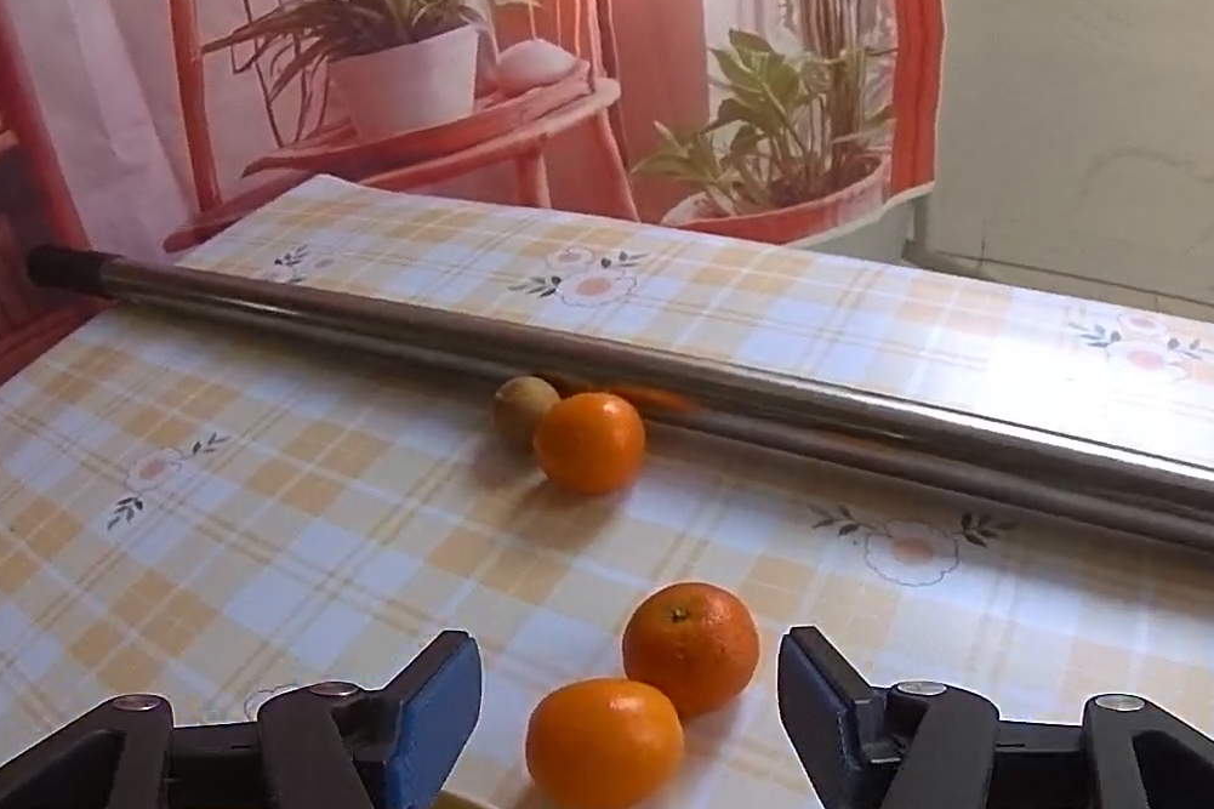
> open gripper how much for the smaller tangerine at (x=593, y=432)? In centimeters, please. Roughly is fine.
4 centimeters
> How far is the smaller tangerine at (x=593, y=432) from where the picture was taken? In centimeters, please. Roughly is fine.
31 centimeters
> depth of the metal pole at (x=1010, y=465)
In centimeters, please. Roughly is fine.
28 centimeters
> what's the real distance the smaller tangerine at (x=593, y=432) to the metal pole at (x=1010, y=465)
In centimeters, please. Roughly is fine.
14 centimeters
